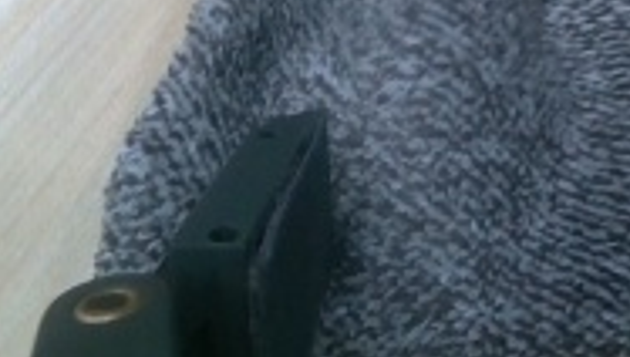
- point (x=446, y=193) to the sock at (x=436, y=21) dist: 2.5 centimeters
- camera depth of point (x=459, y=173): 9.7 centimeters
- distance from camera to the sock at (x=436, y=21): 10.2 centimeters
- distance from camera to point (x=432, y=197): 9.7 centimeters
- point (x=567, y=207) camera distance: 10.0 centimeters
